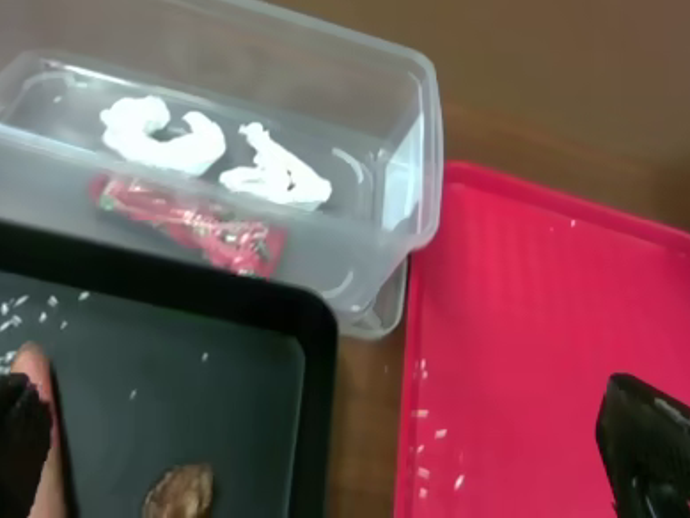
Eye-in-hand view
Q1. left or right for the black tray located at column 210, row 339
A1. left

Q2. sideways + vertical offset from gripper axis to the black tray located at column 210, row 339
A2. 0.068m left and 0.156m down

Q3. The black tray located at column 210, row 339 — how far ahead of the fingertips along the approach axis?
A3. 0.204m

